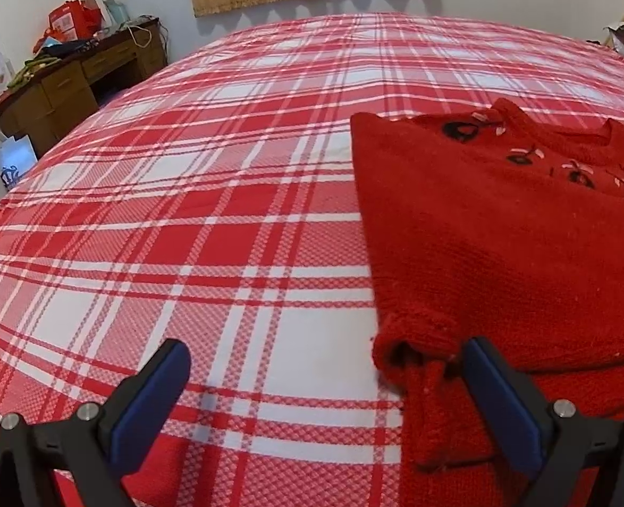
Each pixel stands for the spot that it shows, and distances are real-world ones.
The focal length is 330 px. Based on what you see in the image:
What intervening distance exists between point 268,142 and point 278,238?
121 mm

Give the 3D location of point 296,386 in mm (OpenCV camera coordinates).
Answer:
(-6, 51, 117)

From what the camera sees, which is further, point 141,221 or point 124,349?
point 141,221

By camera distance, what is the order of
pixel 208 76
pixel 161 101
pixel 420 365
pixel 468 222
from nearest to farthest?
pixel 420 365 → pixel 468 222 → pixel 161 101 → pixel 208 76

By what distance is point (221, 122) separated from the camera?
308mm

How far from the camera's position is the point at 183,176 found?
0.801ft

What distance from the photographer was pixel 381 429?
100 mm

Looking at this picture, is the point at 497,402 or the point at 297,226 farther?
the point at 297,226

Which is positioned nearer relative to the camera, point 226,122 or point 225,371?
point 225,371

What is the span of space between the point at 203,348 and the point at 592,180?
0.259 m

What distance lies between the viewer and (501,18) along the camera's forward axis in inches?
52.82

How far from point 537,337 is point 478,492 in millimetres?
58

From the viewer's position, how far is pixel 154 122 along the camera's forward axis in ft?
1.110

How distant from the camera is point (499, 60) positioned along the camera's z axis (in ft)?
1.280

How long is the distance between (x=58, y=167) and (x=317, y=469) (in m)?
0.427

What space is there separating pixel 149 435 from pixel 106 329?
9.7 centimetres

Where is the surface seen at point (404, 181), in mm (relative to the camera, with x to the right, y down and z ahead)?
(45, -35, 149)

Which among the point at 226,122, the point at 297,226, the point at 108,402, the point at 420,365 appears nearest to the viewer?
the point at 108,402

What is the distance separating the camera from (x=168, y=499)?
8.7cm

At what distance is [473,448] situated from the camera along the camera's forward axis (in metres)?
0.080

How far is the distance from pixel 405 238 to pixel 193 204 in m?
0.151

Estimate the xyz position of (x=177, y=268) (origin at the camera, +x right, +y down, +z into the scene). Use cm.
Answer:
(-7.6, 0.9, 17.1)

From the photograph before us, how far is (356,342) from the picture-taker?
0.416 ft
